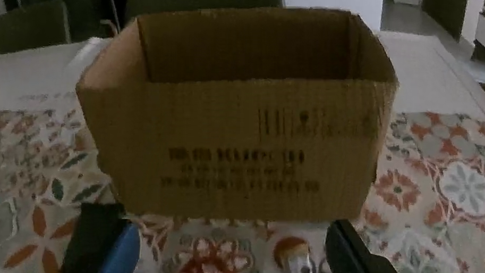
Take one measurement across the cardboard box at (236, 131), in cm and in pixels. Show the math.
Actual size ≈ 20.2 cm
Edge pixels: (235, 218), (238, 10)
Apparent size = √((238 - 235)² + (218 - 10)²) = 208 px
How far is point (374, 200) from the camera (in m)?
0.30
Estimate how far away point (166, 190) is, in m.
0.28
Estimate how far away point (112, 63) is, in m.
0.28
